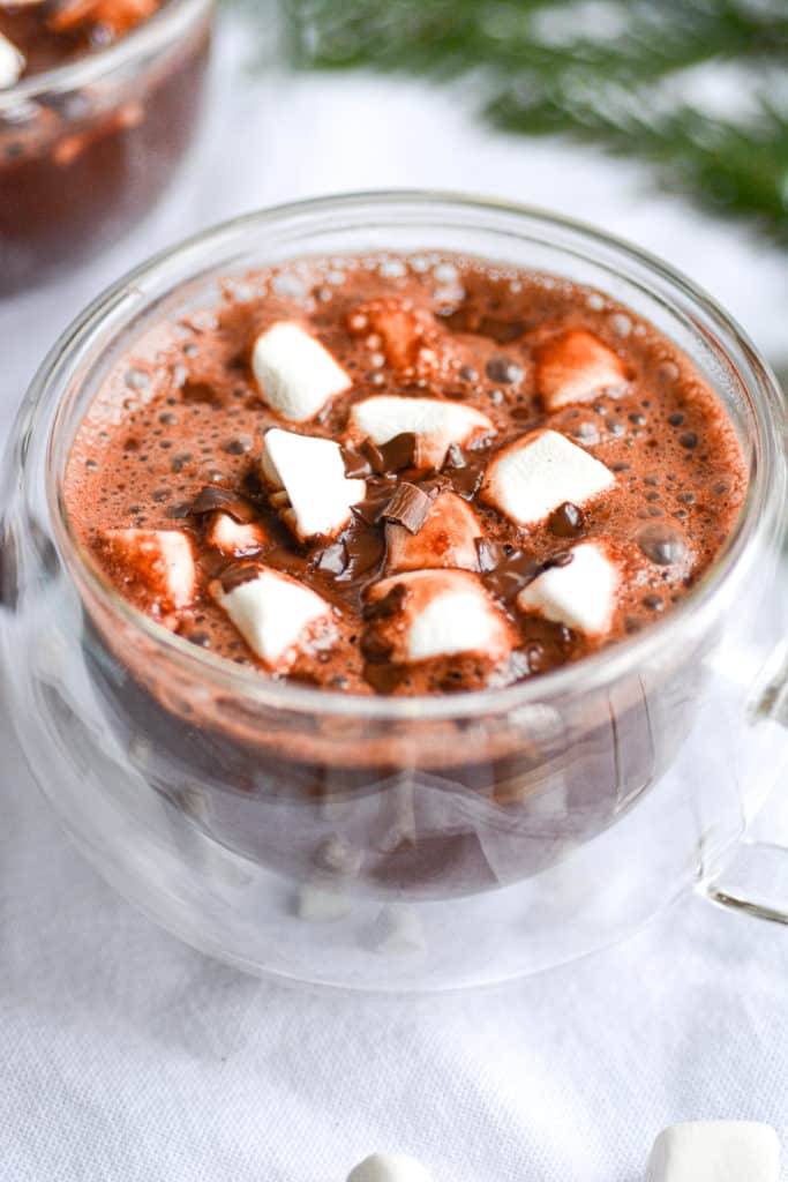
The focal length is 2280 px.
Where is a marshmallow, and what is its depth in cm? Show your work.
Position in the image: (441, 618)
Edge pixels: (373, 611), (509, 627)
Size in pixels = √((509 − 373)² + (627 − 611)²) = 137 px
Actual size ≈ 1.5 cm
Distance from the camera = focal length × actual size / size in pixels = 2280 × 1.5 / 137 = 25.0 cm
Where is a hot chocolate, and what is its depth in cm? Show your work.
Position in the image: (406, 474)
Edge pixels: (66, 484), (742, 474)
Size in pixels = √((742 − 66)² + (484 − 474)²) = 676 px
Actual size ≈ 8.0 cm
Distance from the camera = focal length × actual size / size in pixels = 2280 × 8.0 / 676 = 27.0 cm
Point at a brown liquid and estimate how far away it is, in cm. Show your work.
Position in the image: (473, 367)
Edge pixels: (81, 434), (742, 466)
Size in pixels = √((742 − 81)² + (466 − 434)²) = 662 px
Actual size ≈ 8.1 cm
Distance from the camera = focal length × actual size / size in pixels = 2280 × 8.1 / 662 = 27.9 cm
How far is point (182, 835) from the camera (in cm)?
27.5
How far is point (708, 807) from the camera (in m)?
0.284
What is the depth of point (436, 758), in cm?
24.4
